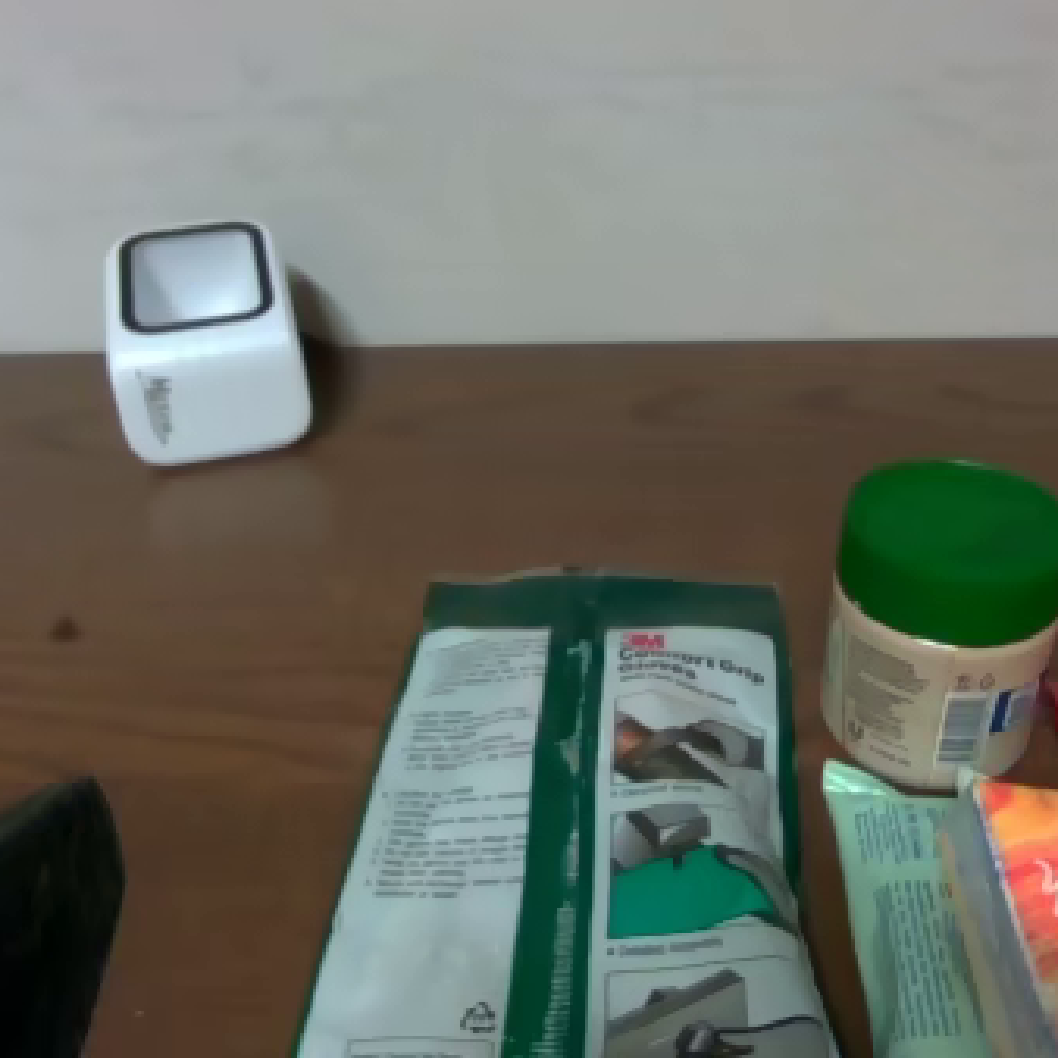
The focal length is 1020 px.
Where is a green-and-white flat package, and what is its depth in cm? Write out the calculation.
Position in the image: (574, 840)
Opposite edges: (361, 815), (796, 815)
Span in pixels = 796 - 361 = 435 px
True span ≈ 12.9 cm
Distance from the camera = focal length · true span / span in pixels = 1020 · 12.9 / 435 = 30.2 cm
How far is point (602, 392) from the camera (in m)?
0.56
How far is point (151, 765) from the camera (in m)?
0.33
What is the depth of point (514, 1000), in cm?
24.5
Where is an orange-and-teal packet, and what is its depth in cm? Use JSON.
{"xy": [1034, 918], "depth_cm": 22.1}
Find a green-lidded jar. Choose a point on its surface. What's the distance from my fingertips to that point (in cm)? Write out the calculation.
Where the fingertips would meet: pixel (611, 863), depth ≈ 9.5 cm
Green-lidded jar: pixel (946, 621), depth ≈ 27.9 cm
Forward = object depth - fingertip depth = 27.9 - 9.5 = 18.4 cm
Right of the fingertips ≈ 9.2 cm
Down from the fingertips ≈ 0.1 cm
Total distance = √(forward² + right² + down²) = √(18.4² + 9.2² + 0.1²) = 20.6 cm
